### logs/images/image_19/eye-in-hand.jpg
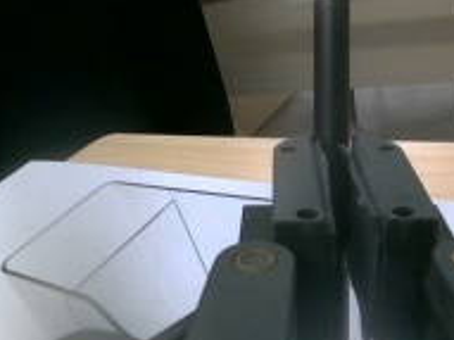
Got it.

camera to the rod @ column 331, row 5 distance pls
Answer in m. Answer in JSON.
{"answer_m": 0.09}
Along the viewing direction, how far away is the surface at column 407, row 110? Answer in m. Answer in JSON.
{"answer_m": 1.84}
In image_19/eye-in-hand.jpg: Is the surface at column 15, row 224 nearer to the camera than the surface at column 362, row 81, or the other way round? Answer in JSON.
{"answer": "surface at column 15, row 224"}
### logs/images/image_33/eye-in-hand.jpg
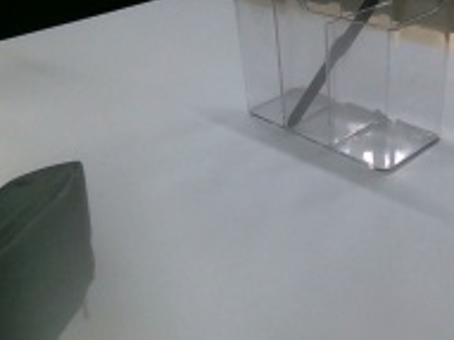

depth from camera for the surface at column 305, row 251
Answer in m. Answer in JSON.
{"answer_m": 0.24}
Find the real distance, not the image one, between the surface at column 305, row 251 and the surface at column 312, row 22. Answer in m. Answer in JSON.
{"answer_m": 0.12}
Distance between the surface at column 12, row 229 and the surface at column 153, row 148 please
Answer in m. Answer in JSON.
{"answer_m": 0.28}
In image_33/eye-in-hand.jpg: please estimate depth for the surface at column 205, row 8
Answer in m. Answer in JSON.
{"answer_m": 0.63}
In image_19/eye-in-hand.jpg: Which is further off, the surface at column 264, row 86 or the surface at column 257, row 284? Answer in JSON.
{"answer": "surface at column 264, row 86"}
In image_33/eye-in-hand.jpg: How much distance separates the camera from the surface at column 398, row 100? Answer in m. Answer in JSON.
{"answer_m": 0.26}
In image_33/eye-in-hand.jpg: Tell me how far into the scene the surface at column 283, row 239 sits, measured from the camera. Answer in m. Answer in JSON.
{"answer_m": 0.25}
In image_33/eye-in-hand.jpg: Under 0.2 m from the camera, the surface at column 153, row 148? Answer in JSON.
{"answer": false}
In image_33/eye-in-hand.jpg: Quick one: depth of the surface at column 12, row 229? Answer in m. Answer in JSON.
{"answer_m": 0.07}
